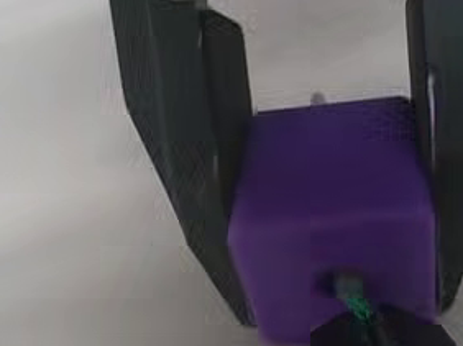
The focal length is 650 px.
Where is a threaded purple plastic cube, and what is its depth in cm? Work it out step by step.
Position in the image: (334, 194)
Edges: (228, 239), (429, 198)
Size in pixels = √((429 - 228)² + (239 - 198)²) = 205 px
True size ≈ 2.9 cm
Depth = focal length · true size / size in pixels = 650 · 2.9 / 205 = 9.2 cm
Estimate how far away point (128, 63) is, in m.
0.089
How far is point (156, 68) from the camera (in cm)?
8.8
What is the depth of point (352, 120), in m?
0.106
